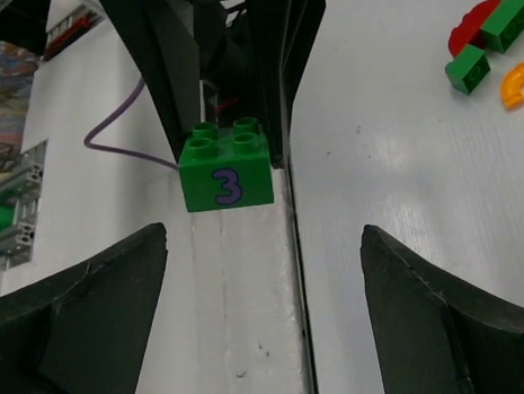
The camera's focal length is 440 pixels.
How far must the arm move sideways so the gripper is aligned with the green lego at (225,168)? (Unit: cm) -> Approximately 1.3 cm left.
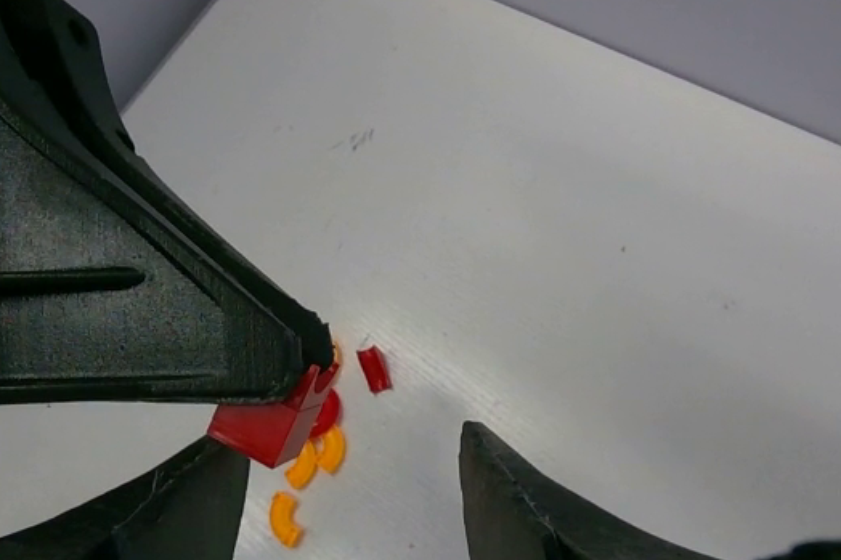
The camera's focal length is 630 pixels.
How far must the arm move sideways so the gripper is aligned with the red lego at (270,434)? (Unit: cm) -> Approximately 1.6 cm left.
